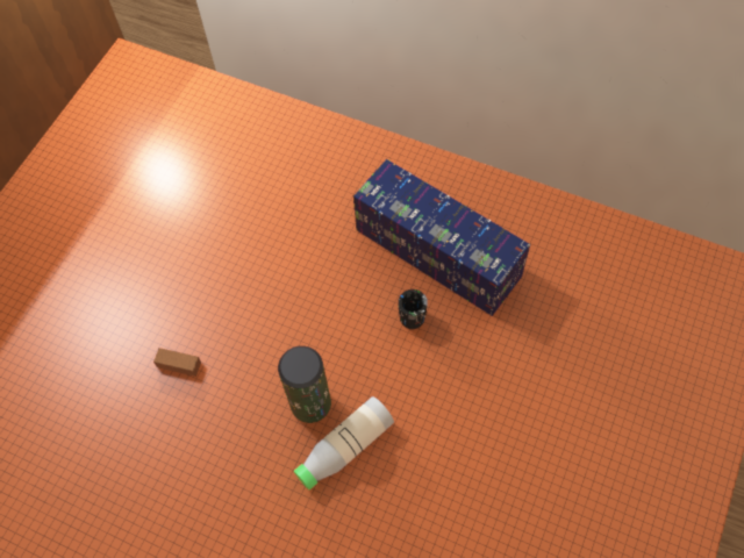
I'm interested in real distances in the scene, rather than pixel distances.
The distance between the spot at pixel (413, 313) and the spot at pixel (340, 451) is 20.2 centimetres.
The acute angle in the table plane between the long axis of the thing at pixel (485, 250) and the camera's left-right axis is 37°.
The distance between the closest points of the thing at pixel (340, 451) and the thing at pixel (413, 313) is 11.4 centimetres.
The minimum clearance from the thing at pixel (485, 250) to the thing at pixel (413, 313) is 4.6 centimetres.
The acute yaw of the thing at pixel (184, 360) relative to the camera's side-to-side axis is 14°.
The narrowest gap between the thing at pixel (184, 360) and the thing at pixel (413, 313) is 26.9 centimetres.
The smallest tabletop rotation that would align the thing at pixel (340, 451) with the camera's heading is 52°.
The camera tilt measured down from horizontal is 62°.
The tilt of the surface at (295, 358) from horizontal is 0°.
